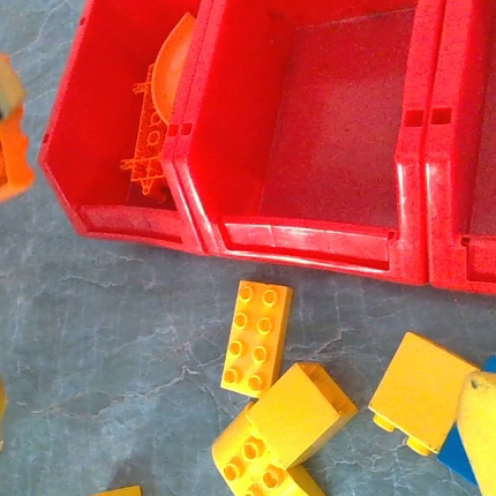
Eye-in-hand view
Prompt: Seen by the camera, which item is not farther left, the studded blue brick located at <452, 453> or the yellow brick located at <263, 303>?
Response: the studded blue brick

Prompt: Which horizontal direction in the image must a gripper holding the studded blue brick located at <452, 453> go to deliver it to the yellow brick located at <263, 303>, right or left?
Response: left

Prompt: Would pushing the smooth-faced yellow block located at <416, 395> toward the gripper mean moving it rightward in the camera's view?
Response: no

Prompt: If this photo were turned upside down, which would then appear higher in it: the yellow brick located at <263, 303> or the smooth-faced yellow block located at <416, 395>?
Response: the smooth-faced yellow block

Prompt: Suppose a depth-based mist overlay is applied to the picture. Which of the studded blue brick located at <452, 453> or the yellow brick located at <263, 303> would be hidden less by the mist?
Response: the studded blue brick

